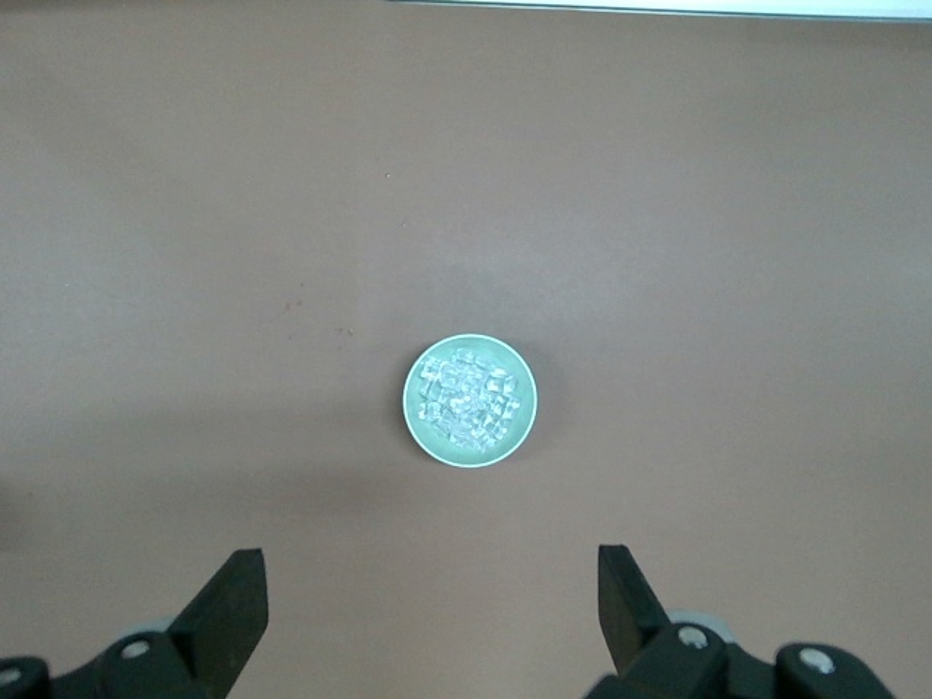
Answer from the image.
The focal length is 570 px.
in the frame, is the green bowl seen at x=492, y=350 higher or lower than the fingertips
In the frame, the green bowl seen at x=492, y=350 appears higher than the fingertips.
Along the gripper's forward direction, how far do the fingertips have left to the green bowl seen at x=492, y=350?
About 42.5 cm, forward only.
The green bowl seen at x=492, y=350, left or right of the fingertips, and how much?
Approximately 3.9 cm right.
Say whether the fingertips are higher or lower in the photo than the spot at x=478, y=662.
In the photo, the fingertips appear higher than the spot at x=478, y=662.
